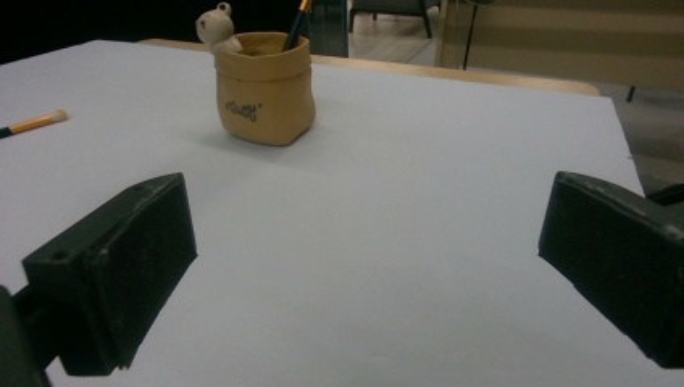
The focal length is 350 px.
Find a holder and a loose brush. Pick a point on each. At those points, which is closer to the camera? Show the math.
Holder: at (265, 89), depth: about 26.9 cm
Loose brush: at (37, 123), depth: about 34.8 cm
Compare the depths: 26.9 < 34.8
Closer to the camera: holder
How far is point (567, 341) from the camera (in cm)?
15.1
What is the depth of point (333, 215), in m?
0.227
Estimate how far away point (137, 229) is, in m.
0.067
